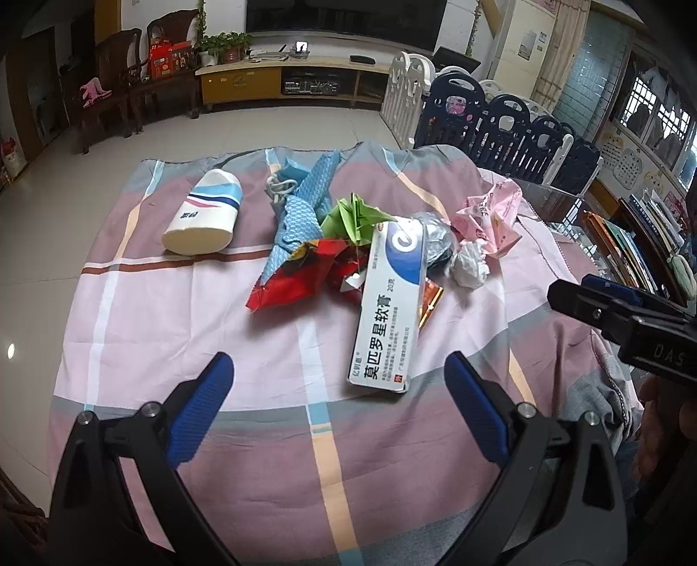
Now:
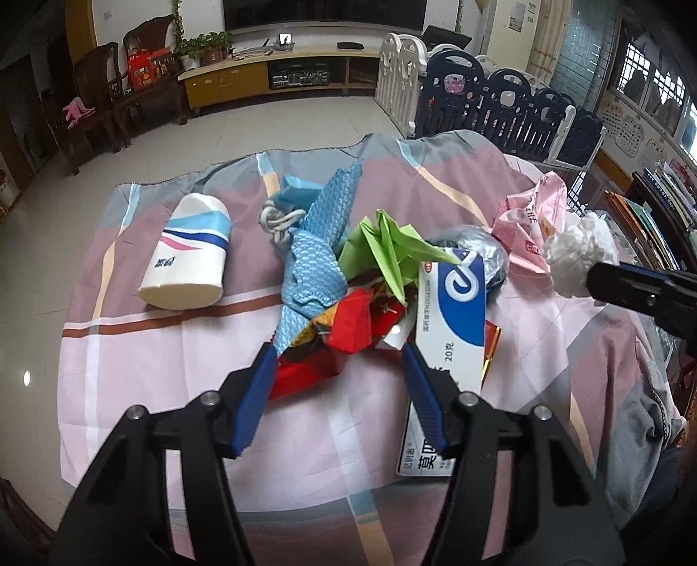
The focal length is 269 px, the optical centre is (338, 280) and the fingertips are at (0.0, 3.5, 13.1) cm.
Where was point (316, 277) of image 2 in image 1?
[299, 226]
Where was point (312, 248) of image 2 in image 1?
[299, 207]
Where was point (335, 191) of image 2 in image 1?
[319, 169]
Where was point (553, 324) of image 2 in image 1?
[496, 296]
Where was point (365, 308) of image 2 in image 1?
[332, 248]
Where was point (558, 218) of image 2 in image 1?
[509, 214]
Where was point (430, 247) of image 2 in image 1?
[384, 214]
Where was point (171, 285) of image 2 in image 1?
[194, 229]
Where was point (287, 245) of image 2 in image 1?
[282, 206]
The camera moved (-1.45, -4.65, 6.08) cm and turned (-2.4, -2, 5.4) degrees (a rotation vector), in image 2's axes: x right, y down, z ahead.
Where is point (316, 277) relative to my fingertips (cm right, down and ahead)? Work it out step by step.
Same point in image 1: (299, 226)
Lens distortion: small
Without the rotation = (299, 226) rotated by (2.4, 2, -5.4) degrees = (303, 218)
Parallax in y = 218 − 277 = -59 px
Pixels from centre = 218 − 280 = -62 px
Depth = (focal length × move down − pixels from centre × move ahead) ÷ parallax = (269 × (-4.65) − (-62) × 6.08) ÷ (-59) = (-1250.85 − (-376.96)) ÷ (-59) = -873.89 ÷ (-59) = 14.8 cm
Right of the camera = (x − centre x) × depth ÷ focal length = (316 − 338) × 14.8 ÷ 269 = -1.2 cm
Down from the camera = (y − centre y) × depth ÷ focal length = (277 − 280) × 14.8 ÷ 269 = -0.2 cm
From the fingertips = (right, down, depth) − fingertips = (-1.2, -0.2, 14.8) − (0.0, 3.5, 13.1) = (-1.2, -3.7, 1.7) cm
Between the fingers? no
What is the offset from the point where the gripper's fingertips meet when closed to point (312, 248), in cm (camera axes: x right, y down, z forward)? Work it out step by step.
Same point in image 1: (299, 207)
Lens distortion: small
Without the rotation = (299, 207) rotated by (2.4, 2, -5.4) degrees = (301, 199)
Parallax in y = 199 − 248 = -49 px
Pixels from centre = 199 − 280 = -81 px
Depth = (focal length × move down − pixels from centre × move ahead) ÷ parallax = (269 × (-4.65) − (-81) × 6.08) ÷ (-49) = (-1250.85 − (-492.48)) ÷ (-49) = -758.37 ÷ (-49) = 15.5 cm
Right of the camera = (x − centre x) × depth ÷ focal length = (312 − 338) × 15.5 ÷ 269 = -1.5 cm
Down from the camera = (y − centre y) × depth ÷ focal length = (248 − 280) × 15.5 ÷ 269 = -1.8 cm
From the fingertips = (right, down, depth) − fingertips = (-1.5, -1.8, 15.5) − (0.0, 3.5, 13.1) = (-1.5, -5.3, 2.4) cm
Between the fingers? no
